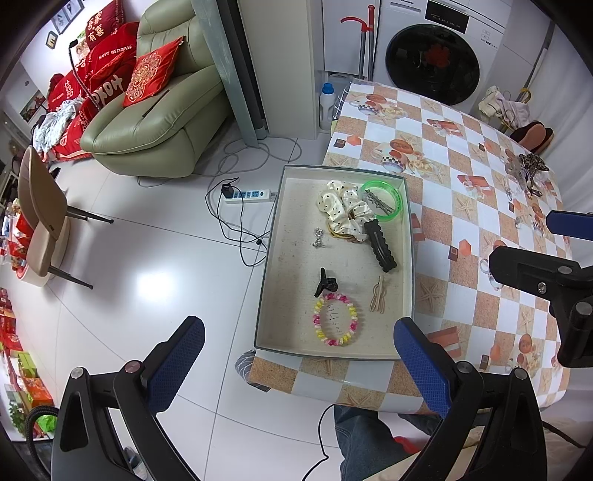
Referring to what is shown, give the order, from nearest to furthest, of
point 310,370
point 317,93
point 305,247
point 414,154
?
point 310,370 < point 305,247 < point 414,154 < point 317,93

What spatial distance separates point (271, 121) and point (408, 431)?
1.634 m

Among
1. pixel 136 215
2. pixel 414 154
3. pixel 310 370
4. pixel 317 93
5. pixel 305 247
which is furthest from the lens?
pixel 136 215

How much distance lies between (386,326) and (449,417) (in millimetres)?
280

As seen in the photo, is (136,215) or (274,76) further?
(136,215)

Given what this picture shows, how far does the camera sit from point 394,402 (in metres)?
0.262

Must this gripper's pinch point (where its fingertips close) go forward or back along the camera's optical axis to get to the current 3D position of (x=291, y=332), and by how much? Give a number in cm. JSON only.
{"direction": "forward", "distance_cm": 17.9}

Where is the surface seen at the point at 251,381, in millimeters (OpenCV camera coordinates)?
(-71, 191, 297)

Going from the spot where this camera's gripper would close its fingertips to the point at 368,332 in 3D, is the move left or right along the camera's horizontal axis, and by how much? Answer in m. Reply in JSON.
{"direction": "right", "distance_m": 0.099}

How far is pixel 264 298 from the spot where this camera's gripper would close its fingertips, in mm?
186

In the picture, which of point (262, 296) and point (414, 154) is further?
point (414, 154)

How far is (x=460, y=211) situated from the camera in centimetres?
35.6

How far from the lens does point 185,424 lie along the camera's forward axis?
2.372ft

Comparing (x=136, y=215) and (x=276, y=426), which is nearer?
(x=276, y=426)

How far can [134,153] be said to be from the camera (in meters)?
0.819

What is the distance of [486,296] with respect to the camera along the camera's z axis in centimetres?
30.1

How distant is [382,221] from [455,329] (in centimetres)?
21.9

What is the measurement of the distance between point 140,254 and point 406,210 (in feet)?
4.021

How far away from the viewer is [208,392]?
2.567 ft

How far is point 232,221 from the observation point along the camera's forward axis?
1.019 metres

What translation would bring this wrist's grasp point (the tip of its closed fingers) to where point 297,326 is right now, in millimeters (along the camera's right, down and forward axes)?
(-3, 69, 181)

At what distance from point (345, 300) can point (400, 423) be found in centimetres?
82.9

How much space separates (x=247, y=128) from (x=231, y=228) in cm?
52.6

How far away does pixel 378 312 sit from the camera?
12.23 inches

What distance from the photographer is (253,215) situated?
3.349 feet

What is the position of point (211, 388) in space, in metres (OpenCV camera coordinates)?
(-0.367, 0.569, 0.789)

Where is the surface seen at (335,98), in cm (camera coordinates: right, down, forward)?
(19.3, -81.3, 99.3)
